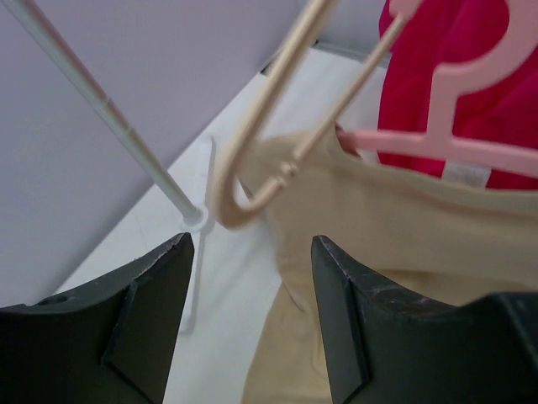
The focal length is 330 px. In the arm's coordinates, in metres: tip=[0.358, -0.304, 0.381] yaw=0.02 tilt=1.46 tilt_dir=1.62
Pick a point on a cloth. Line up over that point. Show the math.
Cloth: at (383, 210)
Going straight down, the gripper lands at: (322, 356)
Error right in the picture ≈ 0.086 m
Error up in the picture ≈ 0.102 m
Picture right, in the arm's axes = (cos(yaw), sin(yaw)) = (cos(0.02), sin(0.02)) = (1.000, 0.020)
Picture up, in the arm's axes = (-sin(yaw), cos(yaw)) = (-0.020, 1.000)
Move = error right · picture right + error up · picture up = 0.086 · (1.000, 0.020) + 0.102 · (-0.020, 1.000) = (0.084, 0.104) m
New position = tip + move = (0.358, -0.304) + (0.084, 0.104) = (0.442, -0.200) m
Length of the move = √(0.084² + 0.104²) = 0.134 m
Lined up before moving (within 0.02 m)? 0.134 ≥ 0.02, so no
